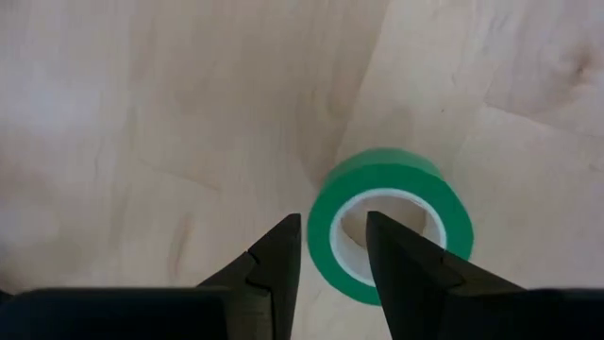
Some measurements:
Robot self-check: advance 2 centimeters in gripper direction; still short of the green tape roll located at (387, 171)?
No

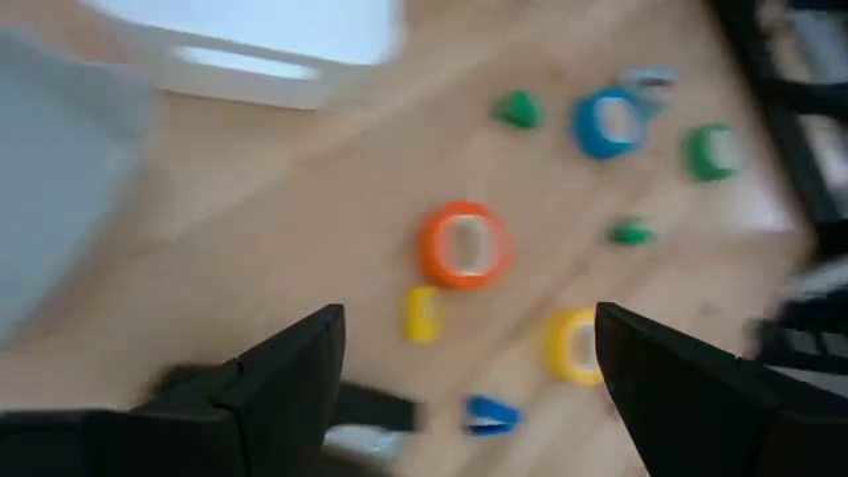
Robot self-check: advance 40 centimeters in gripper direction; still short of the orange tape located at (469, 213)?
No

